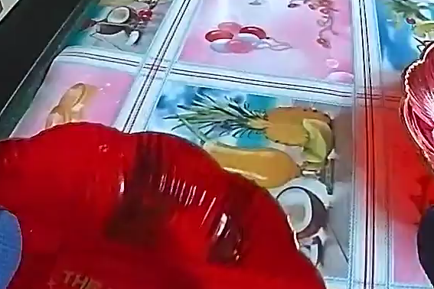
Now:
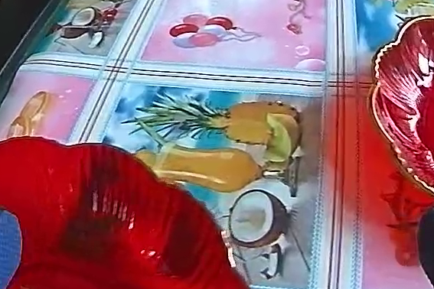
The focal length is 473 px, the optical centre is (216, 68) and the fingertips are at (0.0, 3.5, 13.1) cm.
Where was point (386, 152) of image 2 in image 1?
[415, 158]
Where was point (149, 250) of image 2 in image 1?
[203, 237]
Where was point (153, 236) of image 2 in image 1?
[206, 224]
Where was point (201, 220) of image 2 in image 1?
[259, 209]
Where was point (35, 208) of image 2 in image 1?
[87, 193]
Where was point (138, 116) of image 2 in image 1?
[180, 113]
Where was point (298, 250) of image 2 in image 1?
[337, 242]
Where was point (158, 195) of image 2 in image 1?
[217, 184]
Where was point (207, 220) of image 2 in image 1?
[267, 209]
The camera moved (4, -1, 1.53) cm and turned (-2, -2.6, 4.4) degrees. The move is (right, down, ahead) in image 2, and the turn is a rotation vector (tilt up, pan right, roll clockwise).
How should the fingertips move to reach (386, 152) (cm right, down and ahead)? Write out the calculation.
In image 1: (415, 158)
Lens distortion: too large to triangulate
Depth ~ 24.7 cm
Right of the camera ~ 9.4 cm
Down from the camera ~ 4.7 cm
Offset = (right, down, depth) - fingertips = (9.4, 4.7, 24.7) - (0.0, 3.5, 13.1) = (9.4, 1.2, 11.6) cm
Would the fingertips close on that exact spot? no
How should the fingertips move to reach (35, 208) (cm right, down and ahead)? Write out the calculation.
In image 1: (87, 193)
Lens distortion: too large to triangulate
Depth ~ 21.4 cm
Right of the camera ~ -8.9 cm
Down from the camera ~ 6.9 cm
Offset = (right, down, depth) - fingertips = (-8.9, 6.9, 21.4) - (0.0, 3.5, 13.1) = (-8.9, 3.4, 8.3) cm
Would the fingertips close on that exact spot? no
